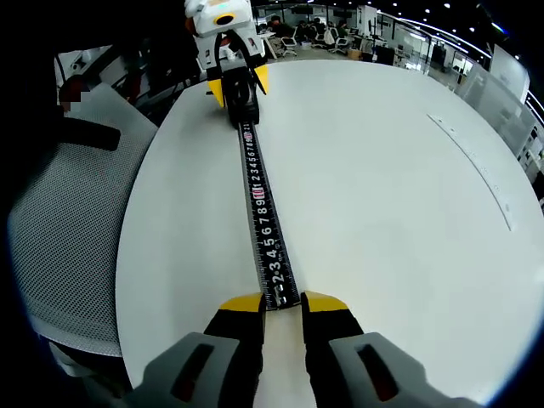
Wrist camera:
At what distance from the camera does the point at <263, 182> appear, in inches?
6.8

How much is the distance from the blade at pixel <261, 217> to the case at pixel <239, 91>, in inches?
7.2

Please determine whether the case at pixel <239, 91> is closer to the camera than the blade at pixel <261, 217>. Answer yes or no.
no

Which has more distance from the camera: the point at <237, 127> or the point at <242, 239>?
point at <237, 127>

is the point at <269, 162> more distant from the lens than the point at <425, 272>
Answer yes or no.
yes

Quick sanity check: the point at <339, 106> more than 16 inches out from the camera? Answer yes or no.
no

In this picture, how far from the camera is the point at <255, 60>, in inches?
8.0

